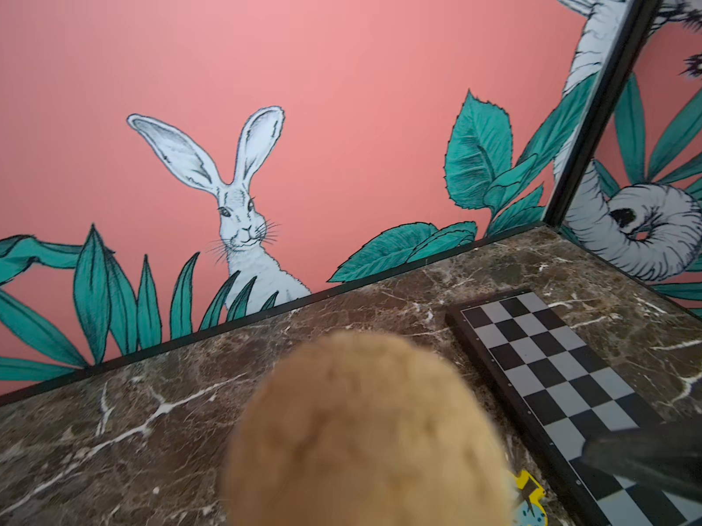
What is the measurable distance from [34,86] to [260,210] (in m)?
0.238

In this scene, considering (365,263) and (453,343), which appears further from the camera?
(365,263)

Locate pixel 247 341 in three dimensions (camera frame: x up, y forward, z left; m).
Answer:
(-0.108, 0.441, 0.154)

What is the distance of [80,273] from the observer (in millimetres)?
369

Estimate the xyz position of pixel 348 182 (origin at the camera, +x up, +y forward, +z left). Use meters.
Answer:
(0.117, 0.453, 0.005)

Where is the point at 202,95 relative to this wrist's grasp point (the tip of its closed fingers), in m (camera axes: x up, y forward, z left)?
(0.222, 0.226, 0.165)

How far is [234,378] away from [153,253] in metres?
0.190

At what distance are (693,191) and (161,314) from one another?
2.824ft

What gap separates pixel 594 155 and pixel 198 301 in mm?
790

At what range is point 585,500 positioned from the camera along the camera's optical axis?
0.205ft

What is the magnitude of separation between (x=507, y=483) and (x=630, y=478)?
4.35 inches

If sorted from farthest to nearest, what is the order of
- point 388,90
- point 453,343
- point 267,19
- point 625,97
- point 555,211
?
point 555,211 → point 625,97 → point 453,343 → point 388,90 → point 267,19

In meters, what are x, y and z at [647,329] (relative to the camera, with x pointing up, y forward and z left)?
(-0.093, 0.438, -0.440)

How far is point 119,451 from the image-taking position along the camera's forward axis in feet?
1.108

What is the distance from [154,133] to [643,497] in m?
0.588

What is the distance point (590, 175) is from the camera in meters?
0.610

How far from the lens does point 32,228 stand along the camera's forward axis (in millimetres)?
325

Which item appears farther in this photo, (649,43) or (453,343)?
(649,43)

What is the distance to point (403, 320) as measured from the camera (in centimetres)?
46.3

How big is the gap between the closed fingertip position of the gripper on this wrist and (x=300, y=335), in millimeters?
361

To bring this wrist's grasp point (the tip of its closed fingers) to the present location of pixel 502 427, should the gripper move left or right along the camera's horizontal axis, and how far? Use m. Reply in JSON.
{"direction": "right", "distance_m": 0.173}

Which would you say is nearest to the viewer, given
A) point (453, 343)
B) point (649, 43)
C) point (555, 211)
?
point (453, 343)

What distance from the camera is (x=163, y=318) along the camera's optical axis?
451mm

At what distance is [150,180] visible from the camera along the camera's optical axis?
0.347 meters

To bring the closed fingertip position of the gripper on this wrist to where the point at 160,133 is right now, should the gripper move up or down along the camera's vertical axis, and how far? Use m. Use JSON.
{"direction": "up", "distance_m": 0.184}

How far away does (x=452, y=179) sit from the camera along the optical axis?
53.4 centimetres
